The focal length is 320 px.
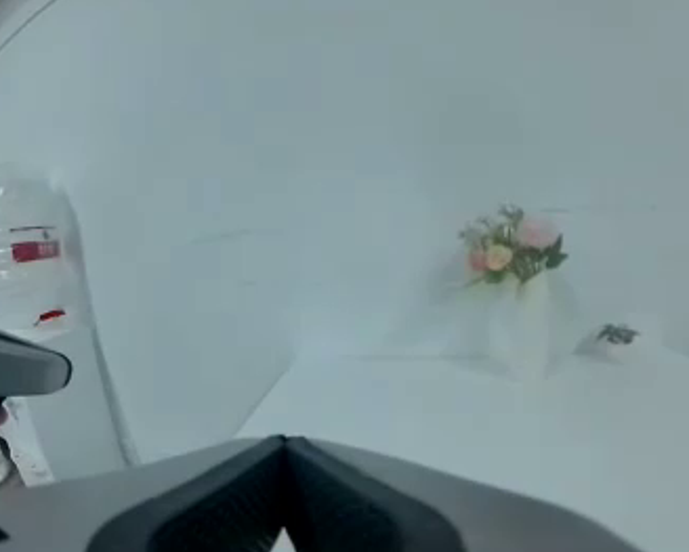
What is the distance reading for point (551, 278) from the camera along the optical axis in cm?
50.7

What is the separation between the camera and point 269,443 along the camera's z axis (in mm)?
97

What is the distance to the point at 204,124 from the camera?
0.69m

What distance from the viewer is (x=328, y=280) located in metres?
0.69

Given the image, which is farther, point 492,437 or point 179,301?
point 179,301

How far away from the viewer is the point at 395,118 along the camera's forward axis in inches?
24.74

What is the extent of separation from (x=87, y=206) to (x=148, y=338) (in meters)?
0.46

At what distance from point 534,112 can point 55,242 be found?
51.61 inches

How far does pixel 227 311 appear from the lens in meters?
0.74

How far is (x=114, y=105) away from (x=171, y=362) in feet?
2.55

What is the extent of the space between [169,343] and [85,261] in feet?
1.33

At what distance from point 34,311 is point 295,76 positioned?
0.97m

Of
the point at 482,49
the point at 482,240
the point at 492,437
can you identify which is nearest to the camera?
the point at 492,437

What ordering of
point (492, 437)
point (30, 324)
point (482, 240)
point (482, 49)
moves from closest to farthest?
1. point (492, 437)
2. point (482, 240)
3. point (482, 49)
4. point (30, 324)

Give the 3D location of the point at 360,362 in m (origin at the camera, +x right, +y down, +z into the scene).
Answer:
(0.036, 0.186, 0.676)

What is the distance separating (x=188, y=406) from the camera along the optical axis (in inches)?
31.22

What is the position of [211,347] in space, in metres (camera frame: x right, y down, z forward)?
(-0.340, 0.185, 0.756)

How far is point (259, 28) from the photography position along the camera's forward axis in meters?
0.64

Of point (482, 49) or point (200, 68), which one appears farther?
point (200, 68)

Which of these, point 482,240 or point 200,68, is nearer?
point 482,240

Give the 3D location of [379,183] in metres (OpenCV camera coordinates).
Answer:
(0.074, -0.191, 0.651)

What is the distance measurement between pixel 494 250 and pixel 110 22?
1.25 meters

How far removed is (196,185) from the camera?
707 mm
